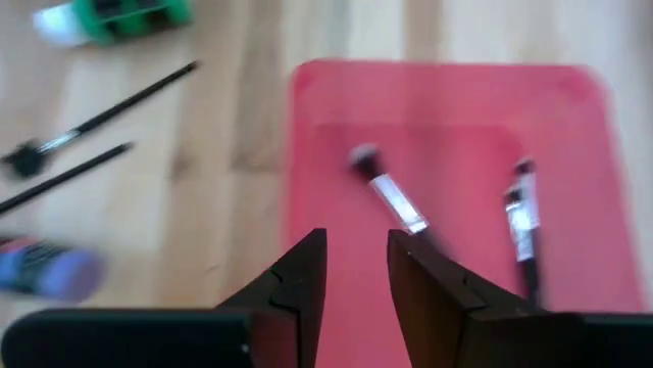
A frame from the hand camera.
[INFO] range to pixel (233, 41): 27 cm
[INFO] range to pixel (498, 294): 6 cm
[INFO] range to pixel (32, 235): 23 cm
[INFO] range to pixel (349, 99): 23 cm
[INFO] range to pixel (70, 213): 23 cm
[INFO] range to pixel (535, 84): 21 cm
